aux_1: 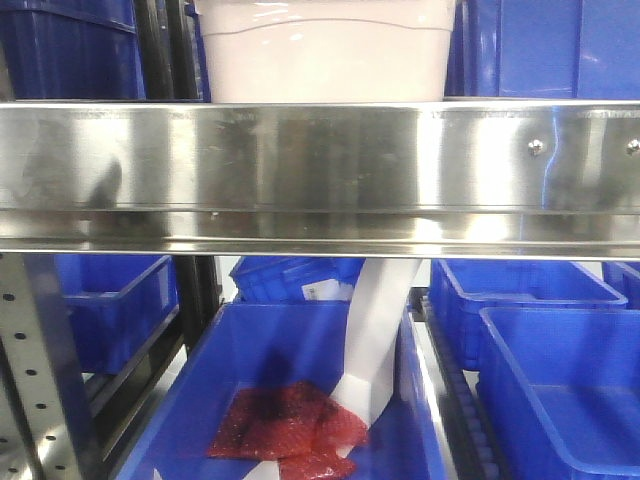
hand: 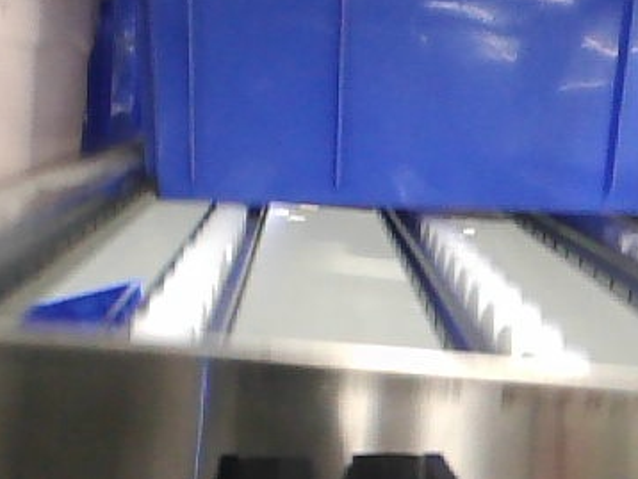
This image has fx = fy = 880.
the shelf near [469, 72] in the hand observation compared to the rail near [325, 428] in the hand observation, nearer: The rail
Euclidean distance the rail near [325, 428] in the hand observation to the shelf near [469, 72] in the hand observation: 41.2 cm
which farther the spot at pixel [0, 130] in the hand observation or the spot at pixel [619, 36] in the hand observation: The spot at pixel [619, 36] in the hand observation
